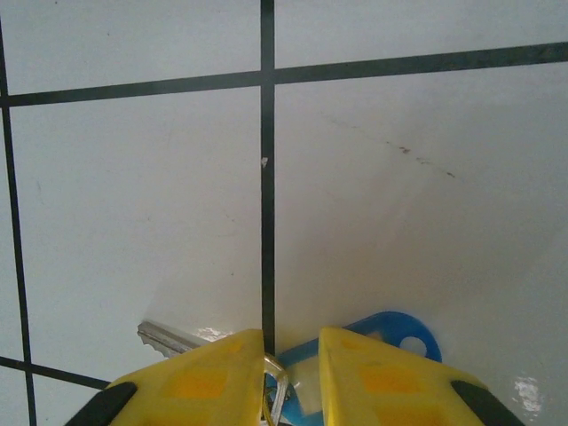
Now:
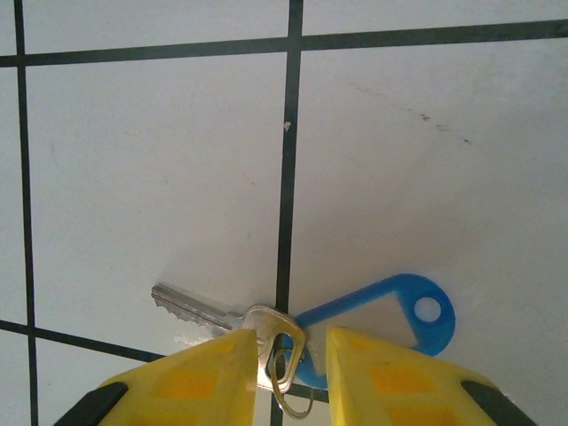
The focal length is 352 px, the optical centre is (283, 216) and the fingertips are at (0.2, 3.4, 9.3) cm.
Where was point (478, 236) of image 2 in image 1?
[466, 274]
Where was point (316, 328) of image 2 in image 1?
[301, 365]
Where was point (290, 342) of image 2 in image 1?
[274, 382]
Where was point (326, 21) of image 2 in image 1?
[298, 53]
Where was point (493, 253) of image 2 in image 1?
[482, 292]
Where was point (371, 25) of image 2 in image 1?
[343, 55]
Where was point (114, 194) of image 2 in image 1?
[99, 232]
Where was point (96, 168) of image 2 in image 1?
[81, 206]
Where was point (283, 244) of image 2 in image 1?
[266, 283]
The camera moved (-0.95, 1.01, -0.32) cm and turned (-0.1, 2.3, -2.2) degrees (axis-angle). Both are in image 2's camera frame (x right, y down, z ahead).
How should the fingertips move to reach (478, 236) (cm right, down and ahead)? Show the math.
Same point in image 1: (466, 274)
Lens distortion: small
Corrected for the turn = (466, 274) rotated by (0.1, -2.3, 2.2) degrees = (446, 279)
Shift in y = 279 - 236 = 43 px
Pixels from centre = 279 - 216 = 63 px
Depth = (focal length * move down - pixels from centre * move ahead) / shift = (352 * 1.01 - 63 * (-0.32)) / 43 = (355.52 - (-20.16)) / 43 = 375.68 / 43 = 8.7 cm
Right of the camera = (x - centre x) * depth / focal length = (478 - 283) * 8.7 / 352 = 4.8 cm
Down from the camera = (y - centre y) * depth / focal length = (236 - 216) * 8.7 / 352 = 0.5 cm
From the fingertips = (right, down, depth) - fingertips = (4.8, 0.5, 8.7) - (0.2, 3.4, 9.3) = (4.6, -2.9, -0.6) cm
Between the fingers? no
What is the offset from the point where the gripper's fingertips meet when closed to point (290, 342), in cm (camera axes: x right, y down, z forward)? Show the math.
Same point in image 1: (274, 382)
Lens distortion: small
Corrected for the turn = (274, 382) rotated by (0.1, -2.3, 2.2) degrees = (253, 381)
Shift in y = 381 - 342 = 39 px
Pixels from centre = 381 - 216 = 165 px
Depth = (focal length * move down - pixels from centre * move ahead) / shift = (352 * 1.01 - 165 * (-0.32)) / 39 = (355.52 - (-52.8)) / 39 = 408.32 / 39 = 10.5 cm
Right of the camera = (x - centre x) * depth / focal length = (290 - 283) * 10.5 / 352 = 0.2 cm
Down from the camera = (y - centre y) * depth / focal length = (342 - 216) * 10.5 / 352 = 3.8 cm
From the fingertips = (right, down, depth) - fingertips = (0.2, 3.8, 10.5) - (0.2, 3.4, 9.3) = (0.0, 0.4, 1.2) cm
Between the fingers? maybe
